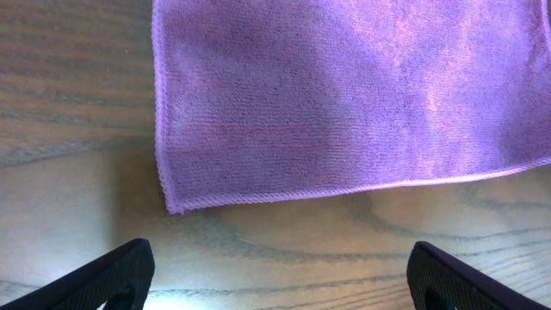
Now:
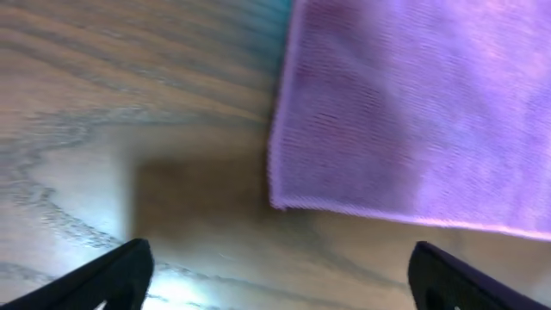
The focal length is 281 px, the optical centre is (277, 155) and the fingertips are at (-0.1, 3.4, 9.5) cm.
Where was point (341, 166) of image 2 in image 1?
[235, 161]
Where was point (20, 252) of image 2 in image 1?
out of view
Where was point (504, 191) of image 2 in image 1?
[395, 149]
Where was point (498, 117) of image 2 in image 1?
[377, 84]
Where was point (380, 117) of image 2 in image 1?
[260, 108]
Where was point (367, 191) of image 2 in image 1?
[266, 178]
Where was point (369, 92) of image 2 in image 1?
[244, 87]
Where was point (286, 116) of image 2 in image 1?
[165, 126]
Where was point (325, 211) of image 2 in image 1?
[228, 205]
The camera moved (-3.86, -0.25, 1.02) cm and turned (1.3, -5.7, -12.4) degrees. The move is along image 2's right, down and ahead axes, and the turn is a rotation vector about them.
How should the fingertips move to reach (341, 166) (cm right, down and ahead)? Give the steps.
In image 1: (235, 161)
Lens distortion: small
With the camera's turn undone = (235, 161) rotated by (-1.3, 5.7, 12.4) degrees = (262, 161)
Parallax in x = 262 − 341 = -79 px
Pixels from centre = 262 − 277 = -15 px
Depth = (focal length × move right − pixels from centre × move ahead) / parallax = (281 × (-3.86) − (-15) × 1.02) / (-79) = (-1084.66 − (-15.3)) / (-79) = -1069.36 / (-79) = 13.5 cm
Right of the camera = (x − centre x) × depth / focal length = (341 − 277) × 13.5 / 281 = 3.1 cm
Down from the camera = (y − centre y) × depth / focal length = (166 − 155) × 13.5 / 281 = 0.5 cm
Offset = (right, down, depth) − fingertips = (3.1, 0.5, 13.5) − (-0.1, 3.4, 9.5) = (3.2, -2.9, 4.0) cm
Between the fingers? no
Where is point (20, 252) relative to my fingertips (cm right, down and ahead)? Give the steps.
In image 1: out of view, so can't triangulate
Depth ≈ 10.5 cm
Right of the camera ≈ -9.8 cm
Down from the camera ≈ 3.7 cm
Offset = (right, down, depth) − fingertips = (-9.8, 3.7, 10.5) − (-0.1, 3.4, 9.5) = (-9.7, 0.3, 1.0) cm
Between the fingers? no
